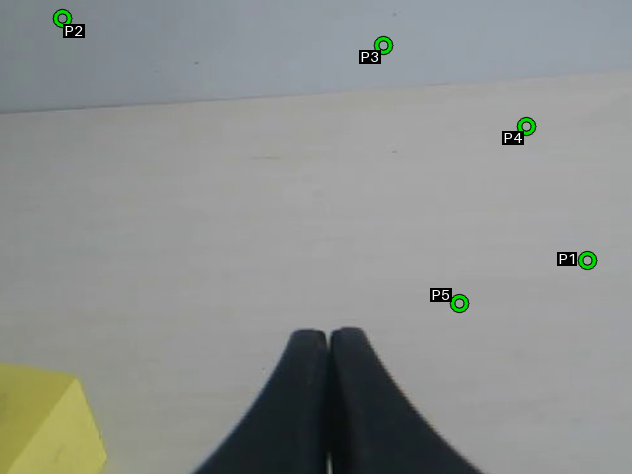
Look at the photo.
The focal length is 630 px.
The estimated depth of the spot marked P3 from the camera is sixty-four centimetres.
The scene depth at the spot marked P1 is forty-three centimetres.
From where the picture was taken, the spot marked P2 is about sixty-two centimetres away.
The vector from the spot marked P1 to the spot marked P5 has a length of ten centimetres.
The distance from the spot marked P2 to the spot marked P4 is forty-six centimetres.
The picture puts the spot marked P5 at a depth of forty centimetres.
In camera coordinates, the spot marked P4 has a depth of fifty-eight centimetres.
